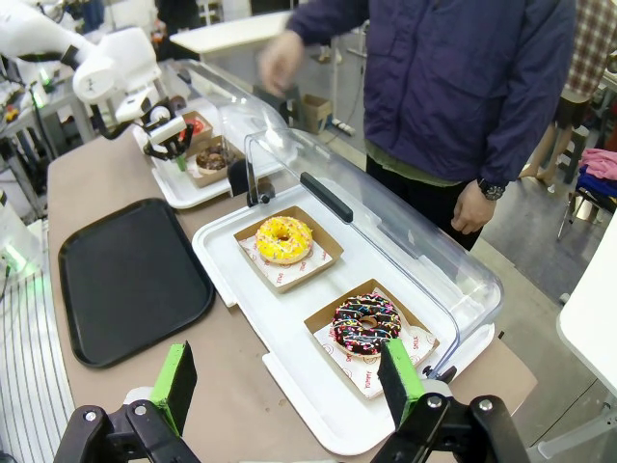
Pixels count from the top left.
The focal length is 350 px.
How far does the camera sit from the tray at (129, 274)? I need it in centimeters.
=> 59.7 centimeters.
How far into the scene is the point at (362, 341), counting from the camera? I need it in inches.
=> 17.8 inches.
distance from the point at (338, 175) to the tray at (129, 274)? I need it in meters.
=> 0.415 meters.
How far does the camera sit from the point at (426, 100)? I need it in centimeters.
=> 52.9 centimeters.
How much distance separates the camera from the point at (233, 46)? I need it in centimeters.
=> 148.4 centimeters.
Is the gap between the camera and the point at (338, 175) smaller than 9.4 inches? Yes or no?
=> No.
